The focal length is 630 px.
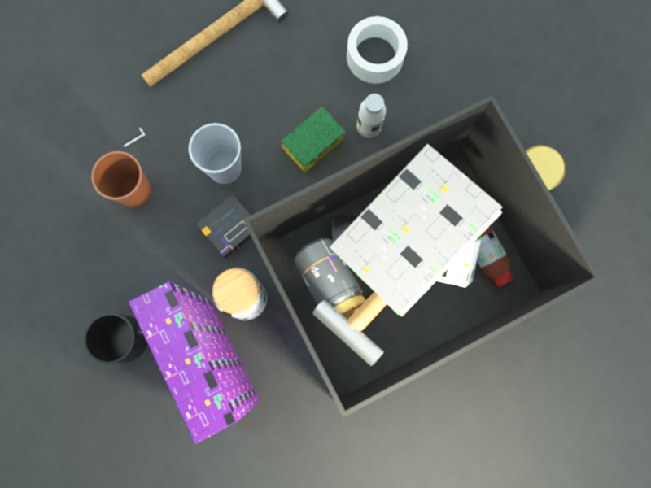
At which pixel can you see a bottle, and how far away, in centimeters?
(371,115), 103.9 centimeters

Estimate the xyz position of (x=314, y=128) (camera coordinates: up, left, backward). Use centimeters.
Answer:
(20.0, 1.9, -109.1)

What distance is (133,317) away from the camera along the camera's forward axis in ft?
3.454

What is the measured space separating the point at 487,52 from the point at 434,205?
427 millimetres

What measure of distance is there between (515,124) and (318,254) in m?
0.466

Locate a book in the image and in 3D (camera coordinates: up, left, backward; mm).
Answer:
(416, 229), at (20, -127, -887)

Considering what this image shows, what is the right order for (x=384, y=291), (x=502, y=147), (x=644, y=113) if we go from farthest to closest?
1. (x=644, y=113)
2. (x=502, y=147)
3. (x=384, y=291)

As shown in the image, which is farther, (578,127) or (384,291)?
(578,127)

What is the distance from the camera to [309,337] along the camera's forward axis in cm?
106.6

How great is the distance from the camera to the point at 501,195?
1041mm

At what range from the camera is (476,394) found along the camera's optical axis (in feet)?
3.467

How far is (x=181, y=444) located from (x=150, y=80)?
0.627m

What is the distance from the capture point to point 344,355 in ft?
3.482

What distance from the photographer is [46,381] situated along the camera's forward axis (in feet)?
3.450

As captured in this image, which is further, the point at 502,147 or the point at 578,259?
the point at 502,147

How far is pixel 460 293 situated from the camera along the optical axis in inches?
42.57

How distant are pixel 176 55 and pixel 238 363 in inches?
21.70

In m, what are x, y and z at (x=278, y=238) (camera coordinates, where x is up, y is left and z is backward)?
(0.009, 0.081, -1.093)

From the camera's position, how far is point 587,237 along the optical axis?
1103 mm

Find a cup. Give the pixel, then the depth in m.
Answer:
(121, 180), 1.089 m
